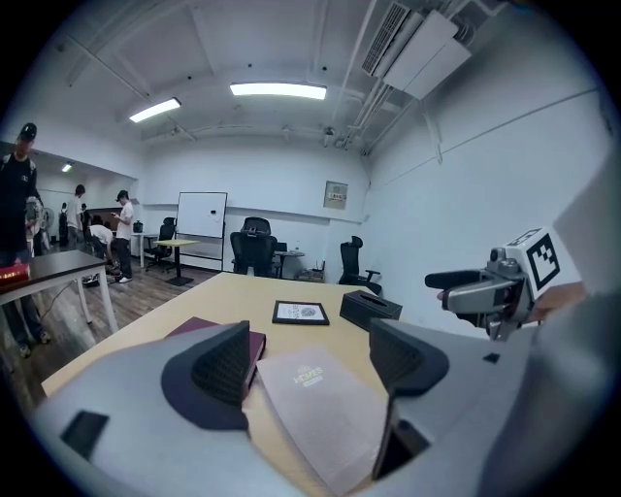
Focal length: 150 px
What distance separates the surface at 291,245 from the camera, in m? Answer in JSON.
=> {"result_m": 2.93}
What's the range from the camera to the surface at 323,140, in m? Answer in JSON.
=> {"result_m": 2.62}
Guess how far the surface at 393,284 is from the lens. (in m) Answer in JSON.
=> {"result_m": 1.84}
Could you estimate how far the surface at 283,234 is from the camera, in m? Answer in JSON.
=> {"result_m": 2.90}
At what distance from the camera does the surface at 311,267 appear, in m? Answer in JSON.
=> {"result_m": 3.01}
